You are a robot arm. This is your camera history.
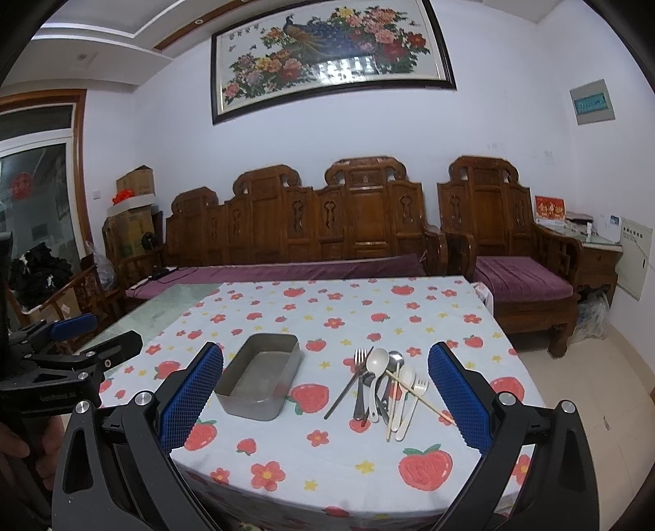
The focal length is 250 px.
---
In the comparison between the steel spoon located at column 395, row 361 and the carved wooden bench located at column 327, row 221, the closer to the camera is the steel spoon.
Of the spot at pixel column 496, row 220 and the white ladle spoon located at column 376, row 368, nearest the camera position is the white ladle spoon located at column 376, row 368.
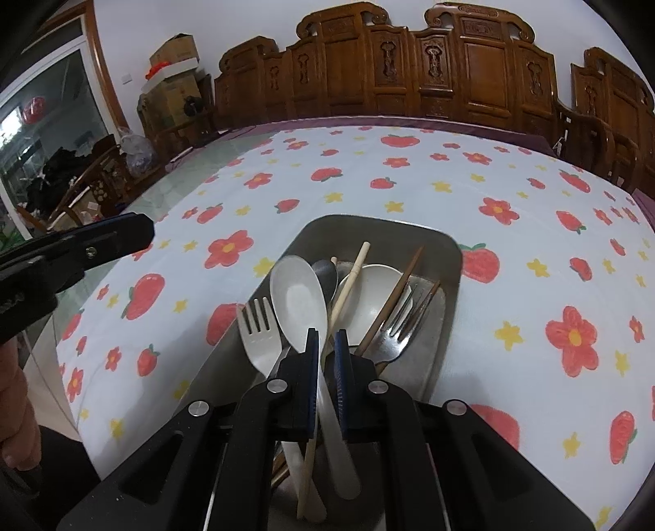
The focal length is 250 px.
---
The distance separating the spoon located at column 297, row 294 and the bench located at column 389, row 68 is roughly 49.8 in.
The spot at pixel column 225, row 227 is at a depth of 13.0 in.
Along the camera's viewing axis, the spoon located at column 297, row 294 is 5.9 in out.
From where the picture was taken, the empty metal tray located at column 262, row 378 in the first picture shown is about 19.3 in away.
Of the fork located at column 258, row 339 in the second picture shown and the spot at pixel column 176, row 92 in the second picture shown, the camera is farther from the spot at pixel column 176, row 92 in the second picture shown.
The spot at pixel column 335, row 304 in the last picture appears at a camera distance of 6.5 in.
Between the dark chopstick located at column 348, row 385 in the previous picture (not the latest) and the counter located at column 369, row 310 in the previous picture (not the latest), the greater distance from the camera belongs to the counter.
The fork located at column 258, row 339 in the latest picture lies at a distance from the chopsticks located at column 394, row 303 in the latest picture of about 3.6 in.
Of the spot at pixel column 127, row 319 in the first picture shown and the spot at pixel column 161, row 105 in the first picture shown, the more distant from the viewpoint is the spot at pixel column 161, row 105 in the first picture shown.
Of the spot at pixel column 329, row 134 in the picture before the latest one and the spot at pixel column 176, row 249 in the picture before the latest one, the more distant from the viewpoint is the spot at pixel column 176, row 249 in the picture before the latest one.
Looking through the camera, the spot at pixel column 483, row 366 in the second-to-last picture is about 16.9 in away.
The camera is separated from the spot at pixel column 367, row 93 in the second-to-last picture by 52.3 in.
